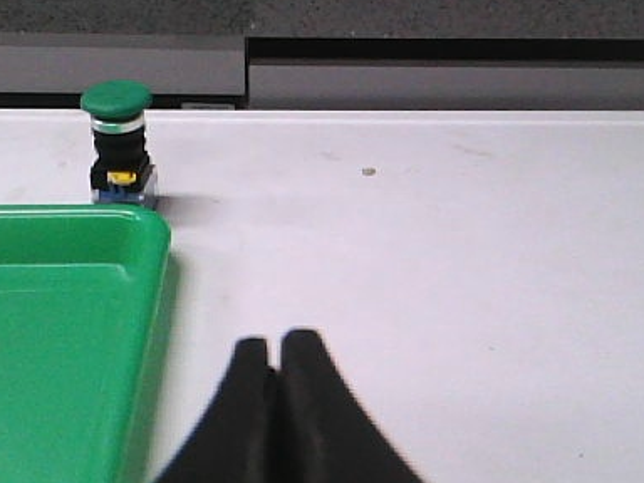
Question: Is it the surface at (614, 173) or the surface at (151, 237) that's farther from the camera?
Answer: surface at (614, 173)

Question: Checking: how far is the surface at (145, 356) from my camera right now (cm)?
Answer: 35

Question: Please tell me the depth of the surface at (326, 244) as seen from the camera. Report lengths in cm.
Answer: 46

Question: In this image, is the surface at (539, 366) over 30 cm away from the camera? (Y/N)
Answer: Y

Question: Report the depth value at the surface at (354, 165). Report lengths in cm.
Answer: 53

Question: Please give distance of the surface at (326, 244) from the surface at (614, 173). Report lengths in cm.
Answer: 20

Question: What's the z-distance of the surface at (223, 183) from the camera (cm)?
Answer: 51

